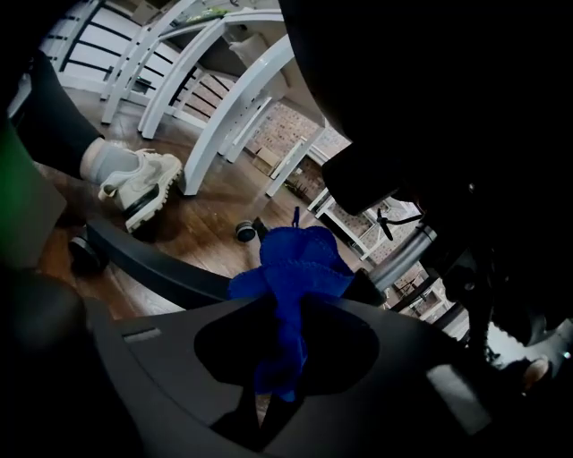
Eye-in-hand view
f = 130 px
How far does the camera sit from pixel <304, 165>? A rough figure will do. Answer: 2336 millimetres.
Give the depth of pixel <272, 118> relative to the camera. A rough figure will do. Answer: 2280 millimetres.
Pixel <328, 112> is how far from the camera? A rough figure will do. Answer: 209 millimetres.
